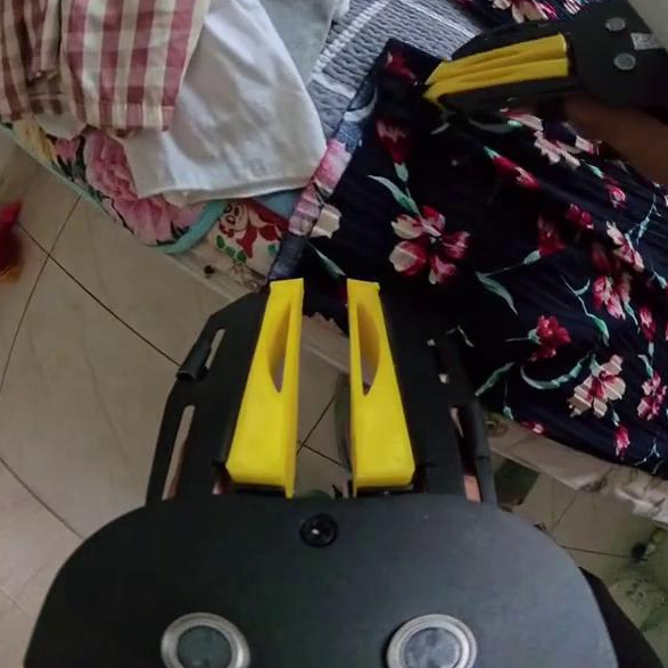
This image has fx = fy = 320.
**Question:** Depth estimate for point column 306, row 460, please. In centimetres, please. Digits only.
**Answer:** 82.4

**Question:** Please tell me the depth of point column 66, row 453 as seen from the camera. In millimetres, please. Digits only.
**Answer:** 775

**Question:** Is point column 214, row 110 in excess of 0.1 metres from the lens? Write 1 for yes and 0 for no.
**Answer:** 1

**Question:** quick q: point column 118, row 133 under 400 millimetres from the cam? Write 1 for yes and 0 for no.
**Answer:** 1

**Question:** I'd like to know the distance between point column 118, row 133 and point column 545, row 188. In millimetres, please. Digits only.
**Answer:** 399

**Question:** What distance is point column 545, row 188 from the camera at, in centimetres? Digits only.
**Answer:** 24.4

